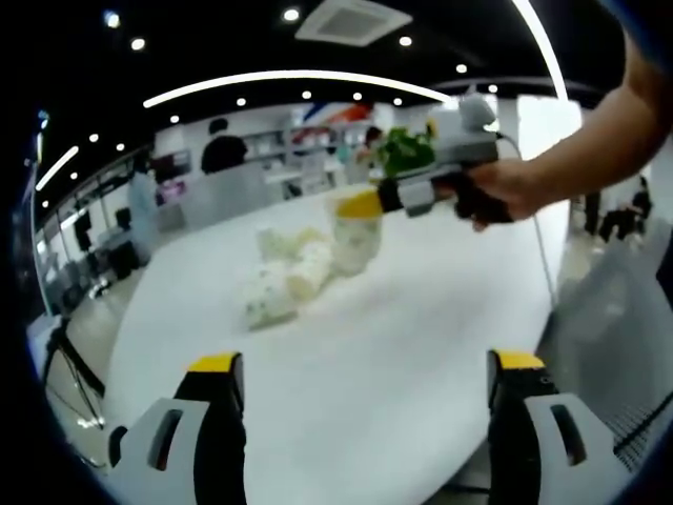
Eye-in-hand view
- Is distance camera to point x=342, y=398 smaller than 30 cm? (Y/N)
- Y.
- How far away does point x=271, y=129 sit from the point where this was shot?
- Approximately 429.4 cm.
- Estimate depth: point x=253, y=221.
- Approximately 86.8 cm.
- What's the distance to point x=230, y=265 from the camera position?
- Approximately 50.3 cm.
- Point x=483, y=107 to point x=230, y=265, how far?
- Approximately 59.0 cm.
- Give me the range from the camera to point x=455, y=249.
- Approximately 46.5 cm.
